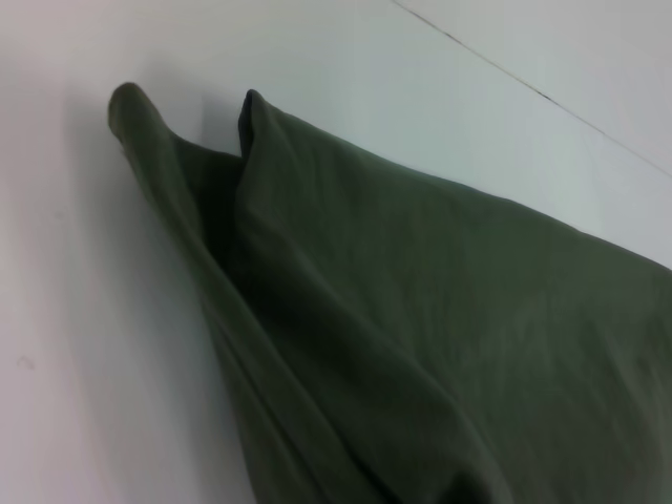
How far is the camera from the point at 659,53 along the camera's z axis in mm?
712

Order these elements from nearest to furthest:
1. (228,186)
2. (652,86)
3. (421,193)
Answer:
(228,186), (421,193), (652,86)

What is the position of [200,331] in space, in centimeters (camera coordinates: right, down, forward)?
(-4.5, 2.6, 22.3)

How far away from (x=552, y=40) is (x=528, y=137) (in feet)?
0.420

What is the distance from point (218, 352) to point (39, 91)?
0.105 m

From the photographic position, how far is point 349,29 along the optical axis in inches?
13.17

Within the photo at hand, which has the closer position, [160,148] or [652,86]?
[160,148]

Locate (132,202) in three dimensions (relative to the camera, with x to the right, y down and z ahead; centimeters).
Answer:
(-6.7, -1.9, 22.1)

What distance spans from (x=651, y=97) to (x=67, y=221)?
612 millimetres

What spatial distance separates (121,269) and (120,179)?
3.3 centimetres

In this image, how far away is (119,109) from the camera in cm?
21.3

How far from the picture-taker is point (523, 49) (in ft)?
1.540

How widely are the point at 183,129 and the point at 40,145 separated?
54 mm

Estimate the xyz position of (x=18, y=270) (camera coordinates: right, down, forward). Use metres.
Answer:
(-0.091, 0.004, 0.190)

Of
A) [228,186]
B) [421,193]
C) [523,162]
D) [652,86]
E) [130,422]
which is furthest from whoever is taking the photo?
[652,86]

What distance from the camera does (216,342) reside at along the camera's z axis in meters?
0.222

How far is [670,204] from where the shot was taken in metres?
0.583

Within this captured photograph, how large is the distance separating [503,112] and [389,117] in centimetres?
12.1

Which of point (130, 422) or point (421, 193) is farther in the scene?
point (421, 193)

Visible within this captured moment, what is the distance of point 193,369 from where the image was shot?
0.216 m

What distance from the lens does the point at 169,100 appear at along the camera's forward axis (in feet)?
0.802

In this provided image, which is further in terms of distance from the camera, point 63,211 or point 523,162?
point 523,162

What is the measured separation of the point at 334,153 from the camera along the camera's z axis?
0.285 metres
